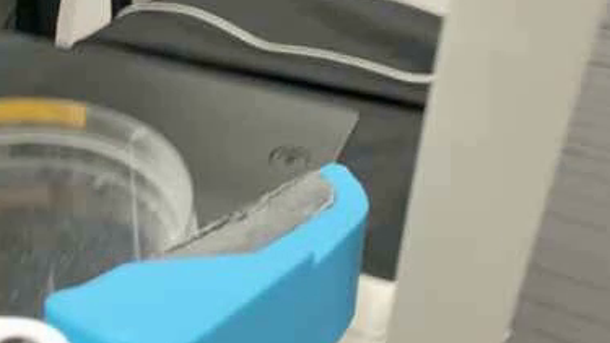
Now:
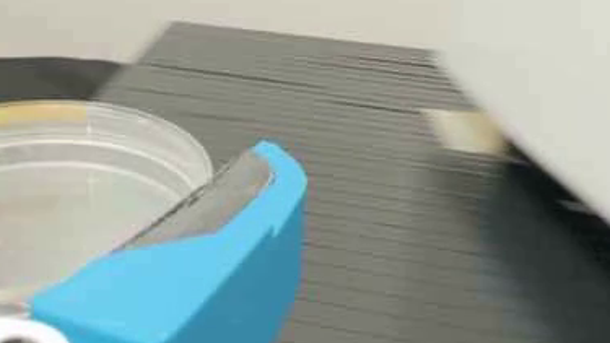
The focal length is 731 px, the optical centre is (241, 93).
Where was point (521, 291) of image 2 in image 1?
out of view
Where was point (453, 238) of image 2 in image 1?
out of view
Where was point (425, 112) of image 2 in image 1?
out of view
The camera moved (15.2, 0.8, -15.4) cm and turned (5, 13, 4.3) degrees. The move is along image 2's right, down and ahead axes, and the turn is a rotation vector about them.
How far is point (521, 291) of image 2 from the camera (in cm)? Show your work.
Match in image 1: out of view, so can't triangulate
Depth ~ 35.5 cm
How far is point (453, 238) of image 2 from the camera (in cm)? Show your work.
Match in image 1: out of view, so can't triangulate
Depth ~ 39.8 cm
